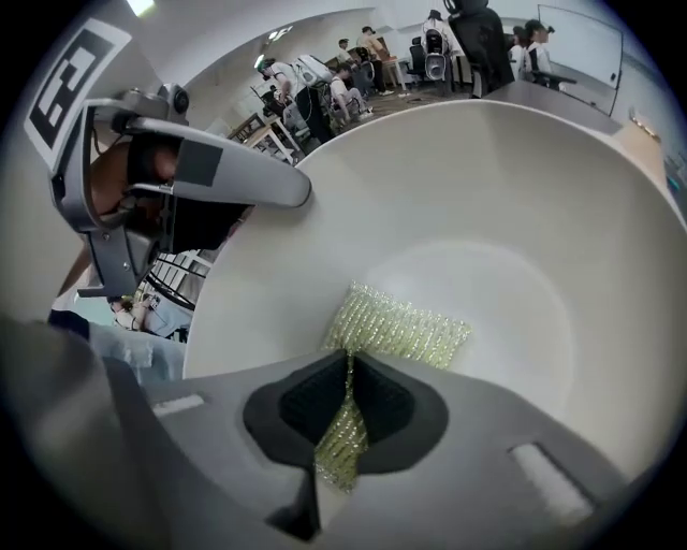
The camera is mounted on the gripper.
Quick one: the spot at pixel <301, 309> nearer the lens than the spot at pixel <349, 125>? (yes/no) yes
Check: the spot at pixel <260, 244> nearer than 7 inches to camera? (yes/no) yes
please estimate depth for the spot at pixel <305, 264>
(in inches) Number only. 4.9
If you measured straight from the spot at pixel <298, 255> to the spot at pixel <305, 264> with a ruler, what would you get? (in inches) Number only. 0.4
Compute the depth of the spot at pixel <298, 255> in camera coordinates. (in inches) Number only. 4.8
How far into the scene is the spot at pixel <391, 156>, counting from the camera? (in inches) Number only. 4.0
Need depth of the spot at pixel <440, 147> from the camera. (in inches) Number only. 3.6
